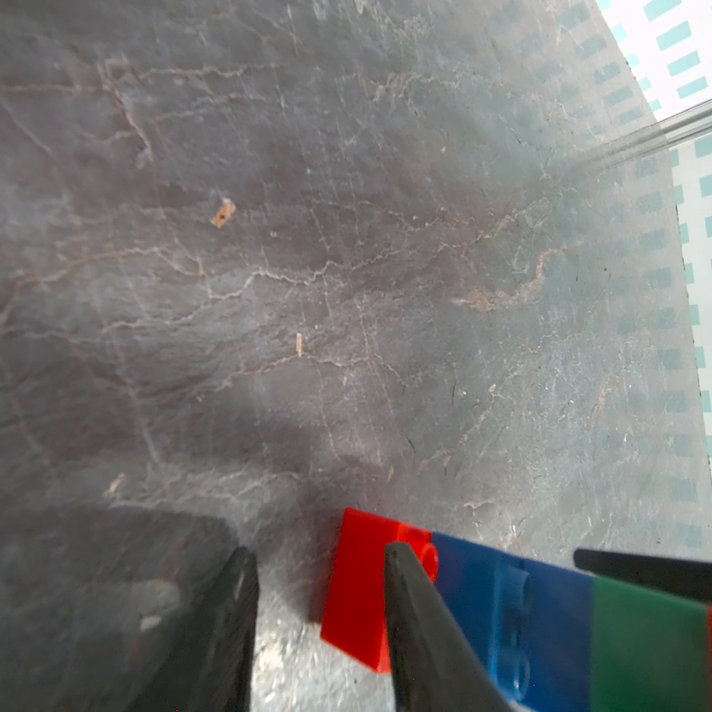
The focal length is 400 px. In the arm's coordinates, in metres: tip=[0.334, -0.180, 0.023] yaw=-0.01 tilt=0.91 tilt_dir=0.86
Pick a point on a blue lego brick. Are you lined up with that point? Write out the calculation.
Blue lego brick: pixel (558, 619)
Spot straight below the gripper: (283, 558)
Gap right in the picture ≈ 0.040 m
Gap up in the picture ≈ -0.009 m
Picture right, in the arm's axes = (cos(yaw), sin(yaw)) = (cos(-0.01), sin(-0.01)) = (1.000, -0.010)
Picture up, in the arm's axes = (-sin(yaw), cos(yaw)) = (0.010, 1.000)
Move = gap right × picture right + gap up × picture up = 0.040 × (1.000, -0.010) + (-0.009) × (0.010, 1.000) = (0.040, -0.009) m
Target = tip + move = (0.334, -0.180) + (0.040, -0.009) = (0.374, -0.189) m
Distance to move = √(0.040² + (-0.009)²) = 0.041 m
Lined up (within 0.02 m)? 0.041 ≥ 0.02, so no
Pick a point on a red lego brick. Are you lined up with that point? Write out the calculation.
Red lego brick: pixel (353, 629)
Spot straight below the gripper: (283, 558)
Gap right in the picture ≈ 0.016 m
Gap up in the picture ≈ -0.017 m
Picture right, in the arm's axes = (cos(yaw), sin(yaw)) = (cos(-0.01), sin(-0.01)) = (1.000, -0.010)
Picture up, in the arm's axes = (-sin(yaw), cos(yaw)) = (0.010, 1.000)
Move = gap right × picture right + gap up × picture up = 0.016 × (1.000, -0.010) + (-0.017) × (0.010, 1.000) = (0.016, -0.017) m
Target = tip + move = (0.334, -0.180) + (0.016, -0.017) = (0.350, -0.197) m
Distance to move = √(0.016² + (-0.017)²) = 0.023 m
Lined up (within 0.02 m)? 0.023 ≥ 0.02, so no
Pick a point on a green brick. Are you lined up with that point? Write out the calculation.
Green brick: pixel (649, 673)
Spot straight below the gripper: (283, 558)
Gap right in the picture ≈ 0.039 m
Gap up in the picture ≈ -0.012 m
Picture right, in the arm's axes = (cos(yaw), sin(yaw)) = (cos(-0.01), sin(-0.01)) = (1.000, -0.010)
Picture up, in the arm's axes = (-sin(yaw), cos(yaw)) = (0.010, 1.000)
Move = gap right × picture right + gap up × picture up = 0.039 × (1.000, -0.010) + (-0.012) × (0.010, 1.000) = (0.039, -0.012) m
Target = tip + move = (0.334, -0.180) + (0.039, -0.012) = (0.373, -0.192) m
Distance to move = √(0.039² + (-0.012)²) = 0.041 m
Lined up (within 0.02 m)? 0.041 ≥ 0.02, so no
